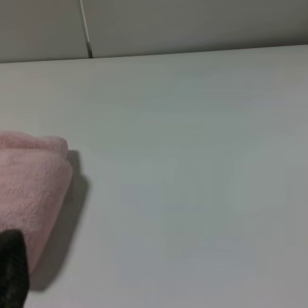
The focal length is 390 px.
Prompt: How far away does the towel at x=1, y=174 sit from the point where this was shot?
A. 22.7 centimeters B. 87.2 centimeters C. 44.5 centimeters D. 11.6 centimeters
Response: C.

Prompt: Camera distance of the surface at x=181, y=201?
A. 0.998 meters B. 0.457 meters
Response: B.

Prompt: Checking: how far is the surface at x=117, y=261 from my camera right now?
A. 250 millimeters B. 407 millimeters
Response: B.

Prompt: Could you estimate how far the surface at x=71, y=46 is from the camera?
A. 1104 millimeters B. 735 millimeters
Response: B.

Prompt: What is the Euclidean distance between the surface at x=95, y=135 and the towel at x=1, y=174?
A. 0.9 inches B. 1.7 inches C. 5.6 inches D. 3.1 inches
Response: C.

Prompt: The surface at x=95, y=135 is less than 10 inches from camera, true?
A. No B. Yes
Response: A.

